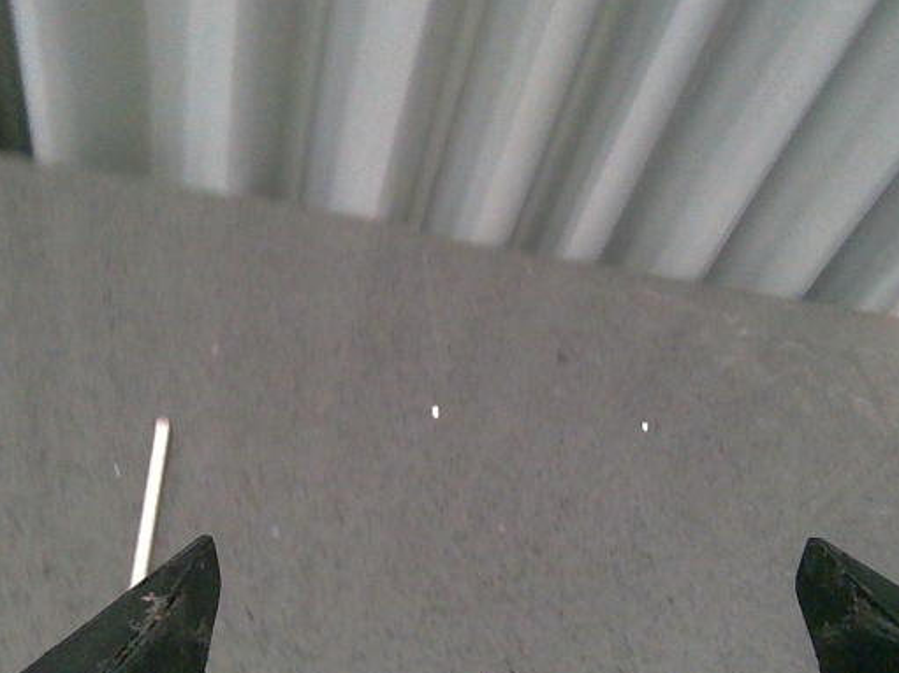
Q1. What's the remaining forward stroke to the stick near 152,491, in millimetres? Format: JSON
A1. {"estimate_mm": 224}

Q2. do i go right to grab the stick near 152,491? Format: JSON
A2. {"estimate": false}

